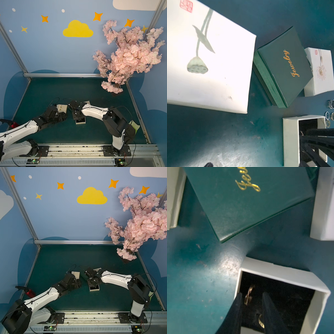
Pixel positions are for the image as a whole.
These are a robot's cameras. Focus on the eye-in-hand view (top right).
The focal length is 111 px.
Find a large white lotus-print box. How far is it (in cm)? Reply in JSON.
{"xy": [202, 62], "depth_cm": 9.8}
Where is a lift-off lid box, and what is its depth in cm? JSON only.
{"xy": [290, 139], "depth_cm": 18.4}
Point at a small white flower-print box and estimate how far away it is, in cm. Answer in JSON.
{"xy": [320, 74], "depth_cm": 22.5}
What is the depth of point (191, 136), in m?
0.12
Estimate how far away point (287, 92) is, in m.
0.16
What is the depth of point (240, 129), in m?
0.15
